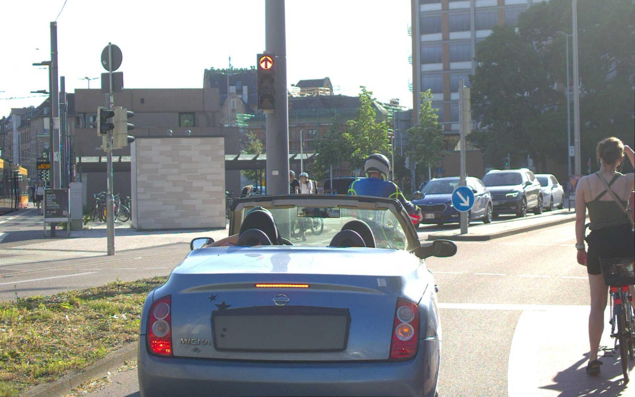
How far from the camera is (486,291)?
49.5 feet

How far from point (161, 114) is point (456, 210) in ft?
140

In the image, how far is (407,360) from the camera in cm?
575

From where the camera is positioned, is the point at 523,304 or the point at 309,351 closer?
the point at 309,351

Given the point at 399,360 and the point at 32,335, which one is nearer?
the point at 399,360

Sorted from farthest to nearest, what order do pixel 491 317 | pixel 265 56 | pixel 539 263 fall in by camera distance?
1. pixel 539 263
2. pixel 265 56
3. pixel 491 317

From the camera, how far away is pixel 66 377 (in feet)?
26.1

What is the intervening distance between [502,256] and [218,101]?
173 feet

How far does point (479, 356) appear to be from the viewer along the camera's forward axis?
386 inches

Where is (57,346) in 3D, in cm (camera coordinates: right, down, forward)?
(-210, 123, 924)

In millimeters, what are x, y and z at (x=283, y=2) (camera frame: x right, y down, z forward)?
(-465, -2760, 16392)

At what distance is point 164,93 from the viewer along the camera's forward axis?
72072 mm

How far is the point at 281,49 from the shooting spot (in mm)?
16389

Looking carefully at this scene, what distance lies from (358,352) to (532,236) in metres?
22.2

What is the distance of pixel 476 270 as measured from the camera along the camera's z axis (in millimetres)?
18382

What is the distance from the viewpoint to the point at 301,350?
5844mm

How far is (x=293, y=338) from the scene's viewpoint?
5894 millimetres

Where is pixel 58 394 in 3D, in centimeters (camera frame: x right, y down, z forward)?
(-171, 133, 756)

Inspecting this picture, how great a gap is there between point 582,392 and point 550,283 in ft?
27.0

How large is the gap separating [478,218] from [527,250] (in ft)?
31.8

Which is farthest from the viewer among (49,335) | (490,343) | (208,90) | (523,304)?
(208,90)

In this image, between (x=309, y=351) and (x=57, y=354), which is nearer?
(x=309, y=351)

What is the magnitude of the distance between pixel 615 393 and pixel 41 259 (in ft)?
55.3
